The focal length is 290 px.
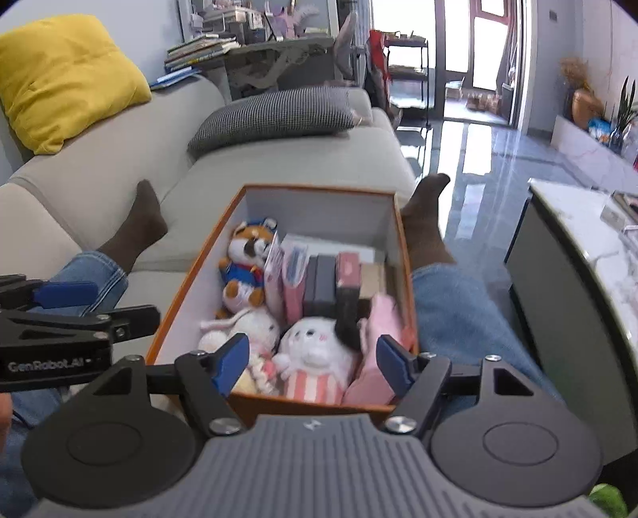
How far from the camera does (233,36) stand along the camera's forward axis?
1192mm

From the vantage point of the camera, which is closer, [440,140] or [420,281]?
[420,281]

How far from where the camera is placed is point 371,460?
4.6 cm

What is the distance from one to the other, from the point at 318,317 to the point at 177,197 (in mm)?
534

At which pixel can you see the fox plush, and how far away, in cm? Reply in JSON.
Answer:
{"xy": [245, 259], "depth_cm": 33.4}

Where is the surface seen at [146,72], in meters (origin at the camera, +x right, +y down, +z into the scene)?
(-0.674, -0.793, 0.859)

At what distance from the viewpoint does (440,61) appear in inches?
68.57

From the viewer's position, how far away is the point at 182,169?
2.543 ft

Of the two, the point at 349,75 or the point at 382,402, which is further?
the point at 349,75

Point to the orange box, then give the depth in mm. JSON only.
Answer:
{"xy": [191, 279], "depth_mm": 277}

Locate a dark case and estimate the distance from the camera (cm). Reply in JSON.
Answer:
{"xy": [323, 283], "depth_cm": 30.3}

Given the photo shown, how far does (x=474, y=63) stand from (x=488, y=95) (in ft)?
1.79

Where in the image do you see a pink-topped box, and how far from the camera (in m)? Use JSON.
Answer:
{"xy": [348, 275], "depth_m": 0.299}

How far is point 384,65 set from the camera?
1247mm

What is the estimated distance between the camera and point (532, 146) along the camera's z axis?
171.2 cm

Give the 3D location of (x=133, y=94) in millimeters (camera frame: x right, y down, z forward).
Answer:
(-492, -476, 594)

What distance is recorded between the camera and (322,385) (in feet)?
0.79

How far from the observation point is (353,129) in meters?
0.85

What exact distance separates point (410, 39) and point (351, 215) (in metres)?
1.96

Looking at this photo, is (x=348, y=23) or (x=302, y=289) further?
(x=348, y=23)

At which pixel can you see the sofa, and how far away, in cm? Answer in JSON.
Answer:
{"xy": [279, 167], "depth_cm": 67.6}

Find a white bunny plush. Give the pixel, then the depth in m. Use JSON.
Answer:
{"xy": [313, 351], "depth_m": 0.253}

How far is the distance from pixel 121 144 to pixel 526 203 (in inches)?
41.18
